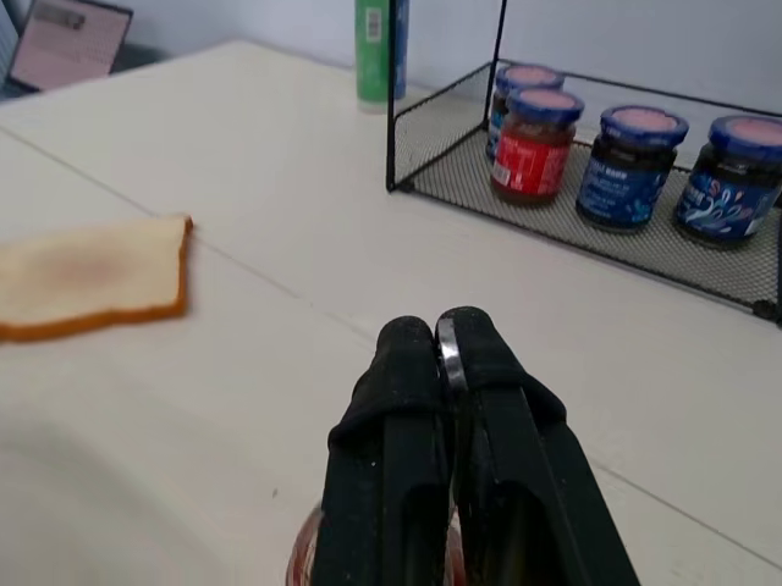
- gripper aperture needed for the jam at x=633, y=149?
- 5.3 cm
- How big is the jam at x=633, y=149 along its longest side?
- 9.3 cm
